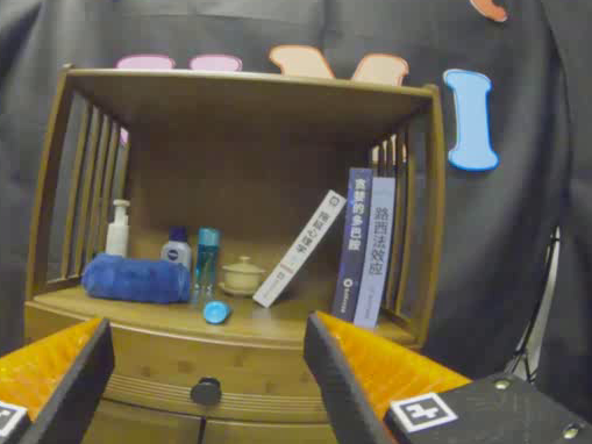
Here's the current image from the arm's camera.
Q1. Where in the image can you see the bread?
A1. not in the image

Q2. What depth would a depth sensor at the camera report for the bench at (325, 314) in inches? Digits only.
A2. not in this picture

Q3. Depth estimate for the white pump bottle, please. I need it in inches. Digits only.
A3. 27.0

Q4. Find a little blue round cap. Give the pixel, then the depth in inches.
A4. (215, 310), 19.2 inches

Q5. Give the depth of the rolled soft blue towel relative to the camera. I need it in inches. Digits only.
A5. 21.1

